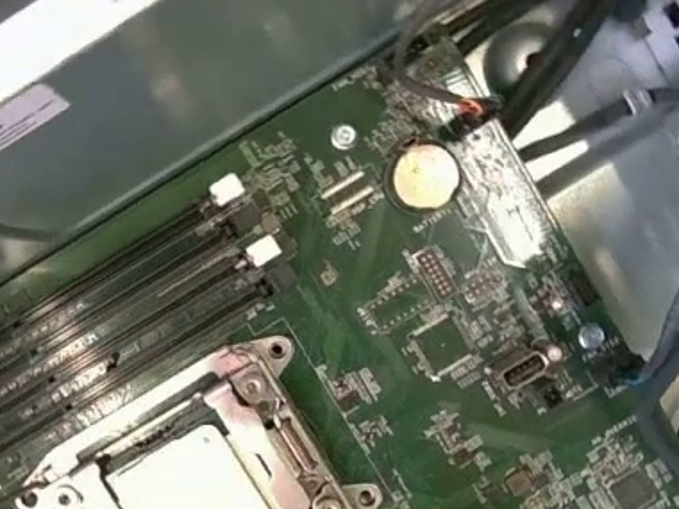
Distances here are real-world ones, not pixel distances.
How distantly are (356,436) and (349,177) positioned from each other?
0.082m

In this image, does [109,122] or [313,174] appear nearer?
[109,122]

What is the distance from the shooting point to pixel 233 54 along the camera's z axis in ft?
0.485

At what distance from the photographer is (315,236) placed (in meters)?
0.225

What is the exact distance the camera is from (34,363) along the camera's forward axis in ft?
0.699

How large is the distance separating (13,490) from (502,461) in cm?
15.9

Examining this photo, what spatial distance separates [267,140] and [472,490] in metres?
0.130

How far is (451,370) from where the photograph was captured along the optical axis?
230 millimetres

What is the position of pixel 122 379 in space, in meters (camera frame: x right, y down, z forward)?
(-0.068, 0.039, 0.216)

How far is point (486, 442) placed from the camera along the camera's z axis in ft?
0.757

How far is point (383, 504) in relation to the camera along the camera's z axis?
0.744 feet

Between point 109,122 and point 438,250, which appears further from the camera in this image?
point 438,250

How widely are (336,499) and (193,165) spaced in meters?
0.114

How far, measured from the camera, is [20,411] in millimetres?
213

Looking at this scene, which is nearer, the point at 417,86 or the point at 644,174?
the point at 417,86

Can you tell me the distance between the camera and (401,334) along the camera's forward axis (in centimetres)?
22.8

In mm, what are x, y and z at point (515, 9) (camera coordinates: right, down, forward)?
(57, -80, 248)

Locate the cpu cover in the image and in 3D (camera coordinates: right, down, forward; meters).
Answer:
(290, 443), at (-0.015, 0.059, 0.217)
